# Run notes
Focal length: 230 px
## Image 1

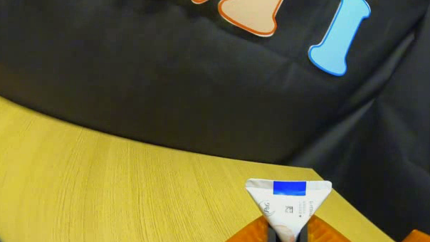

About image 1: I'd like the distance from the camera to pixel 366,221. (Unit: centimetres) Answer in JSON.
{"answer_cm": 42.1}
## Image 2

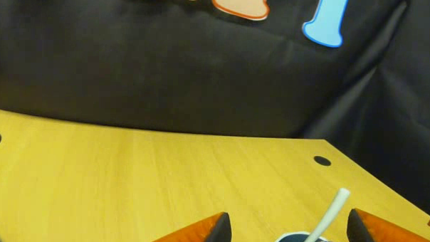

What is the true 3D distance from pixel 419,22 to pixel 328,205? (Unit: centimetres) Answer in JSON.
{"answer_cm": 74.7}
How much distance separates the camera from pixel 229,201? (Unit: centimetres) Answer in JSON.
{"answer_cm": 37.0}
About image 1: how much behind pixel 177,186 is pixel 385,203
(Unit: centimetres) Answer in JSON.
{"answer_cm": 11.4}
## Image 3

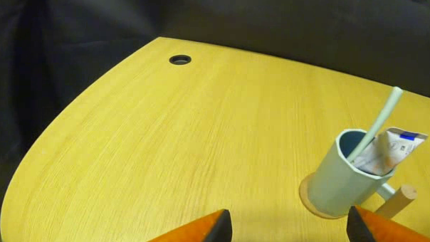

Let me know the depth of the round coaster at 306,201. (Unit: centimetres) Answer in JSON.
{"answer_cm": 25.9}
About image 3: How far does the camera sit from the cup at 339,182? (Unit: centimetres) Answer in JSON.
{"answer_cm": 19.9}
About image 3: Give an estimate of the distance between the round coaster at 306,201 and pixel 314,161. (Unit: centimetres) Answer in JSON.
{"answer_cm": 8.9}
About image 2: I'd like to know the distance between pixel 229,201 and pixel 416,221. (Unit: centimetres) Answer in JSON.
{"answer_cm": 42.4}
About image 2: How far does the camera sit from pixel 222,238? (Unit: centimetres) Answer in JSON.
{"answer_cm": 12.2}
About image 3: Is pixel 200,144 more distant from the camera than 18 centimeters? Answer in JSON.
{"answer": true}
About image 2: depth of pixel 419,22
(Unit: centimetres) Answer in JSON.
{"answer_cm": 47.0}
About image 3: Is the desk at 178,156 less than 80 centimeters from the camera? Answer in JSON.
{"answer": true}
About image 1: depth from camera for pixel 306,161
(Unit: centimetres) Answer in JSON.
{"answer_cm": 67.8}
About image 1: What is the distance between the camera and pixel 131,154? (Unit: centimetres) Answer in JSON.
{"answer_cm": 45.3}
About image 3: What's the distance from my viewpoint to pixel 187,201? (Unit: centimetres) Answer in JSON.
{"answer_cm": 26.9}
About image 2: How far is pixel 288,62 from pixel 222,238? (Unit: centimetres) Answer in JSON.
{"answer_cm": 52.2}
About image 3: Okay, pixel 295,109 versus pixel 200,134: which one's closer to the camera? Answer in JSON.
{"answer": "pixel 200,134"}
